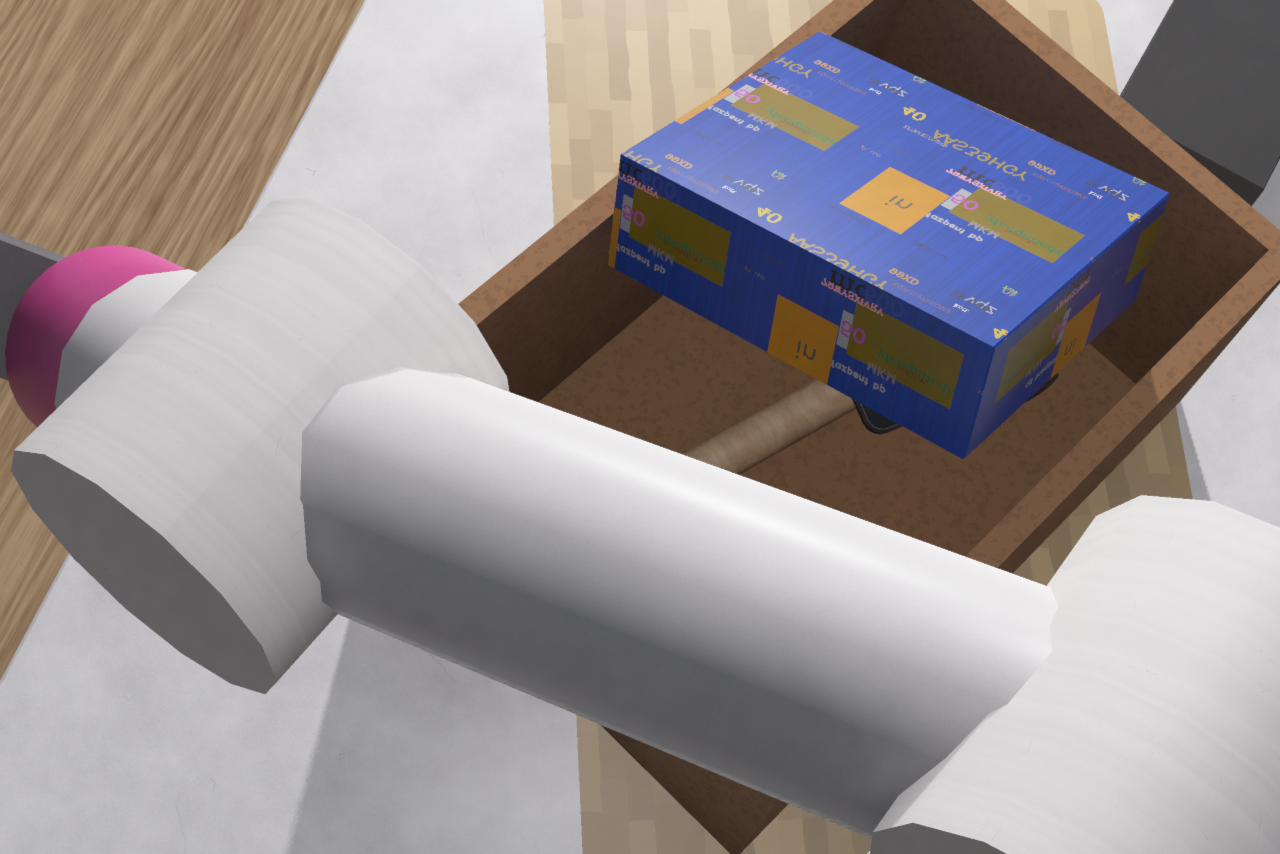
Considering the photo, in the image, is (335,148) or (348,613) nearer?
(348,613)

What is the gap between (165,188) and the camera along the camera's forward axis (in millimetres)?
2114

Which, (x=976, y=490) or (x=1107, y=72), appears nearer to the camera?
(x=976, y=490)

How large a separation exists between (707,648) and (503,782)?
582 mm

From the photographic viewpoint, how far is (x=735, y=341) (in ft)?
3.817

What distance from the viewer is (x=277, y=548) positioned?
51.8cm

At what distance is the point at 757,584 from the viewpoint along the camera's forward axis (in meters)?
0.480

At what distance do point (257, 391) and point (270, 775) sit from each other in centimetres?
54.3

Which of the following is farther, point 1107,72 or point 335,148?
point 1107,72

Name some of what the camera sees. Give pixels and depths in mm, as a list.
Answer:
- box (885,236): 920 mm

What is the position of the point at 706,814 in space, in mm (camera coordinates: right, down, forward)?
(33, 192, 1029)

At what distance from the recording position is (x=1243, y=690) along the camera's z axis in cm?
44.0

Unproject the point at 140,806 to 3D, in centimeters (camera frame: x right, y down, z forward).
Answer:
(-24.3, 18.5, 101.2)

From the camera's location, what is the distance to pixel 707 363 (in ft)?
3.790

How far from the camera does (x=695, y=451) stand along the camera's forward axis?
3.627 feet

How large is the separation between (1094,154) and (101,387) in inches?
26.82

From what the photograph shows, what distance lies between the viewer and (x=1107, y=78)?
4.204 ft

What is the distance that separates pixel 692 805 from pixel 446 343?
1.771 feet
